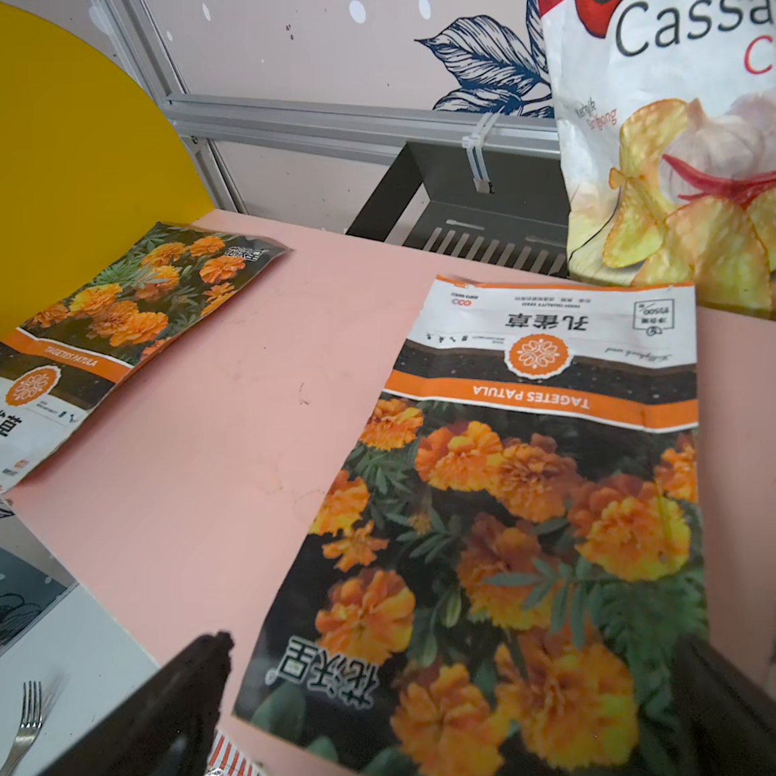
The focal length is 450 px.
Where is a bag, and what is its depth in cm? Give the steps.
Position in the image: (492, 592)
Edges: (305, 539), (700, 546)
Size in the image = √((700 - 305)² + (546 - 539)²) = 395 px
True size ≈ 11.2 cm
Depth = focal length · true size / size in the image = 450 · 11.2 / 395 = 12.8 cm
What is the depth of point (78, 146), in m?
0.26
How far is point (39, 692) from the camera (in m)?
0.52
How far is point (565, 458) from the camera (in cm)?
14.4
